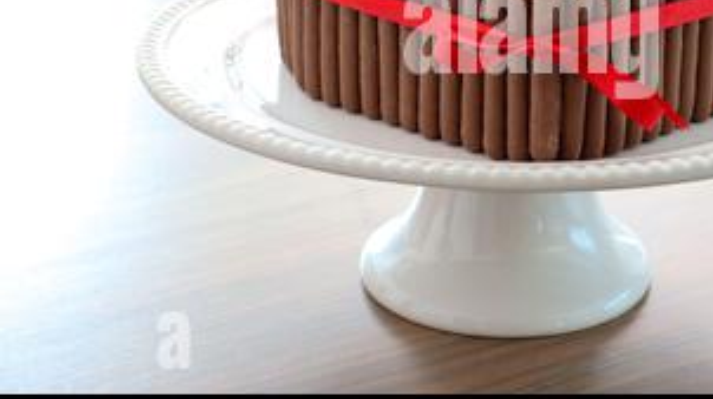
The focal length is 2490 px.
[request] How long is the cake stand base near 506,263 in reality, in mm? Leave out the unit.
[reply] 120
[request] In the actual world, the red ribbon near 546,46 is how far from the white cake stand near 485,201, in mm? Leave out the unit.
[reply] 109
